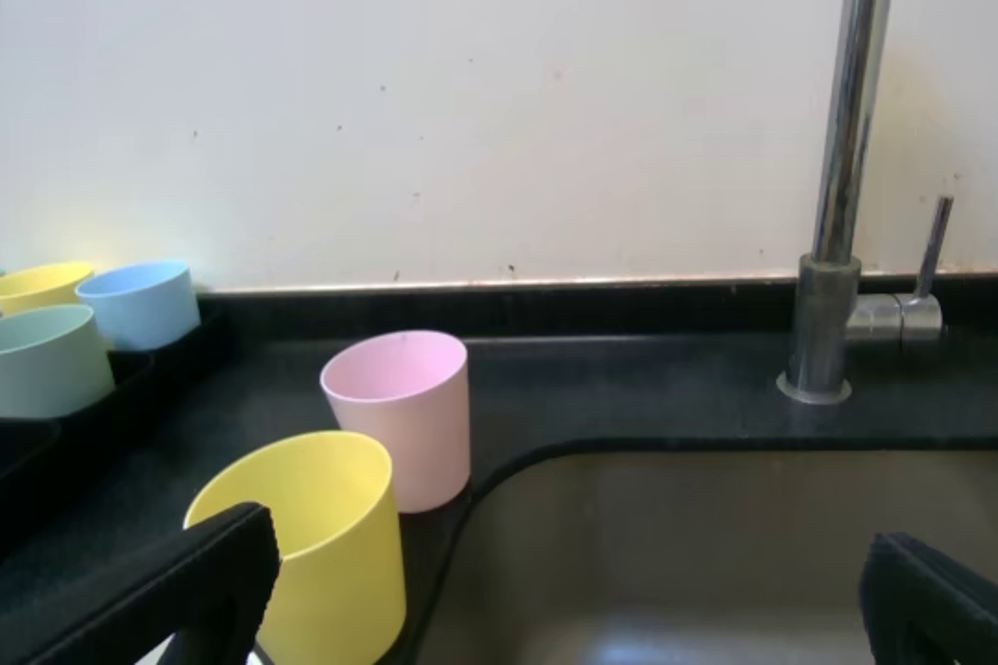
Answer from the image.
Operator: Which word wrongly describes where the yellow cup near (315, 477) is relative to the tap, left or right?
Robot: right
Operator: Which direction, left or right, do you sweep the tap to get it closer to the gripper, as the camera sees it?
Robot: left
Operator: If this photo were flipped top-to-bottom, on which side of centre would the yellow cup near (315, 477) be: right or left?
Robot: left
